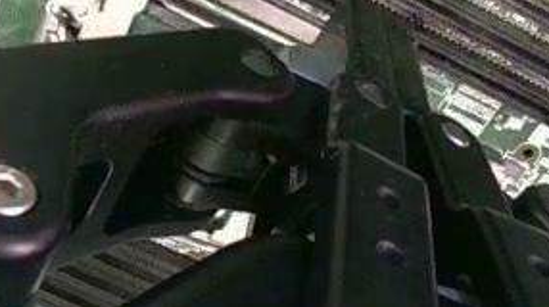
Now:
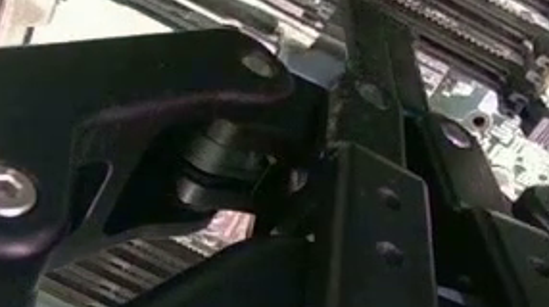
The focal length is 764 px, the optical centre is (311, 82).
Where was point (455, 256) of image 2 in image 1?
on the gripper
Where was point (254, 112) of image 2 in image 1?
on the gripper
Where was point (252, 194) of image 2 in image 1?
on the gripper
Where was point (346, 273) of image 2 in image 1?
on the gripper
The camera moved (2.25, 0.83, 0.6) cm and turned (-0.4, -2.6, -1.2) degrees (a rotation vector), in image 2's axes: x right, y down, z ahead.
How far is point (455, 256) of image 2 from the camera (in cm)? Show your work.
Same point in image 1: it moves with the camera, so can't triangulate
Depth ≈ 10.5 cm
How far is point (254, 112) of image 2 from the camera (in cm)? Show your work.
Same point in image 1: it moves with the camera, so can't triangulate
Depth ≈ 10.9 cm
